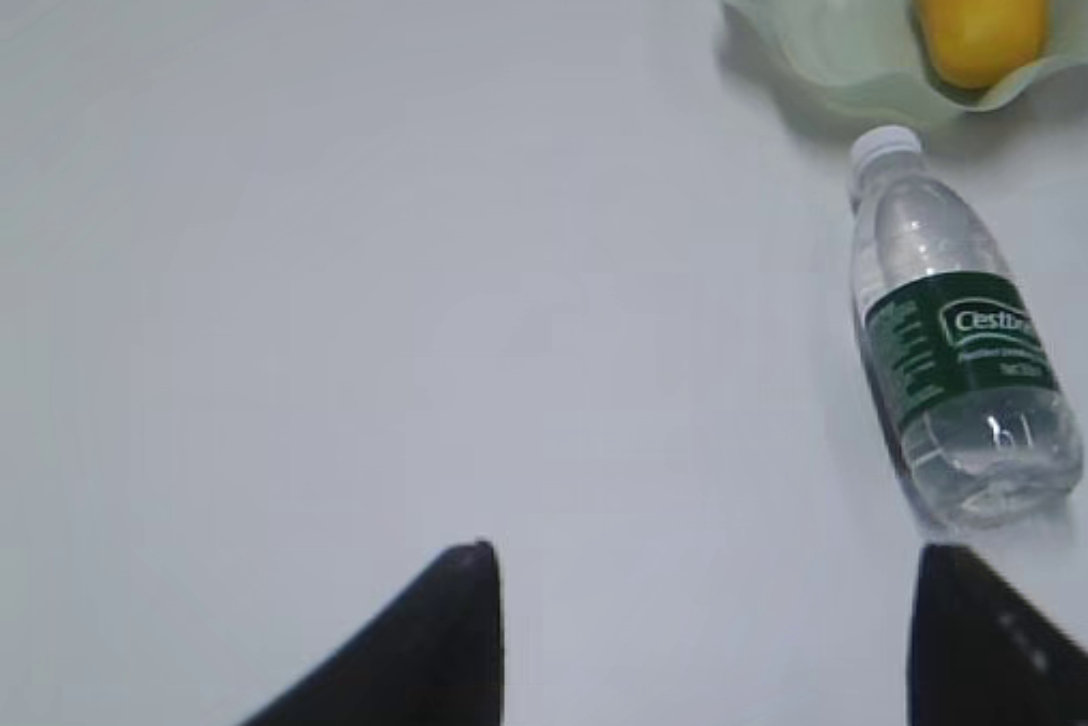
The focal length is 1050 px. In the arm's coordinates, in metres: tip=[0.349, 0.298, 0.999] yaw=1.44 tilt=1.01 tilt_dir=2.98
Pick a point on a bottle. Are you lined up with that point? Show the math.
Bottle: pixel (977, 409)
Going straight down, the gripper lands: below the image
Gap right in the image ≈ 0.105 m
Gap up in the image ≈ 0.151 m
Image right, in the arm's axes = (cos(yaw), sin(yaw)) = (cos(1.44), sin(1.44)) = (0.130, 0.991)
Image up, in the arm's axes = (-sin(yaw), cos(yaw)) = (-0.991, 0.130)
Move = gap right * image right + gap up * image up = 0.105 * (0.130, 0.991) + 0.151 * (-0.991, 0.130) = (-0.136, 0.124) m
New position = tip + move = (0.349, 0.298) + (-0.136, 0.124) = (0.213, 0.422) m
Length of the move = sqrt((-0.136)^2 + 0.124^2) = 0.184 m
Lined up (within 0.02 m)? 0.184 >= 0.02, so no
